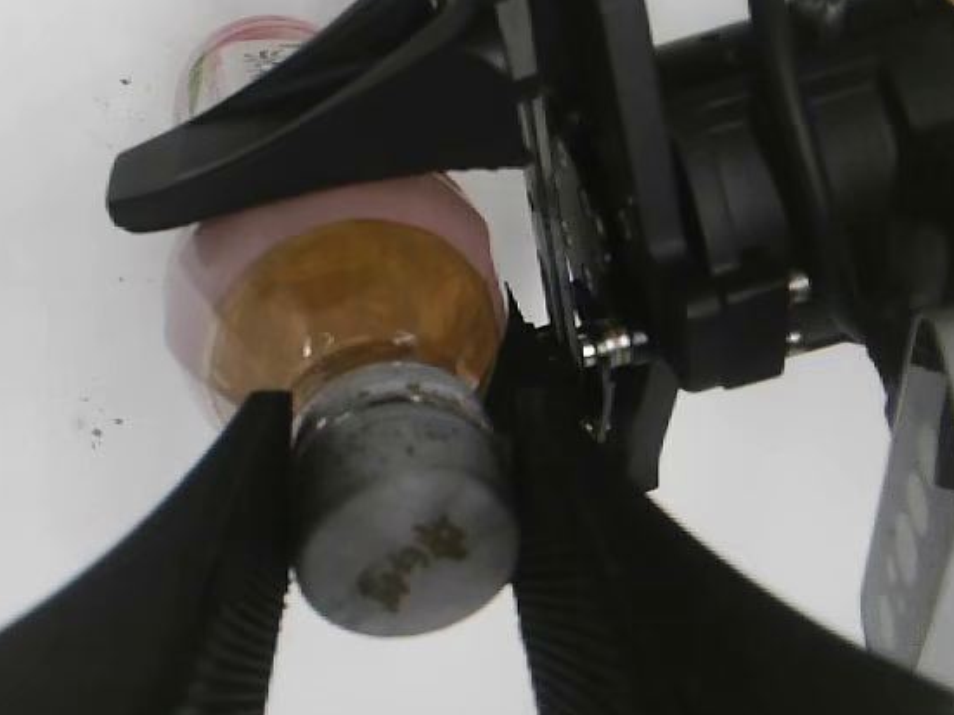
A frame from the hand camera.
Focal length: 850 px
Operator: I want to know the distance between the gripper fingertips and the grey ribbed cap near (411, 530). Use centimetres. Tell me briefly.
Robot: Approximately 2.2 cm.
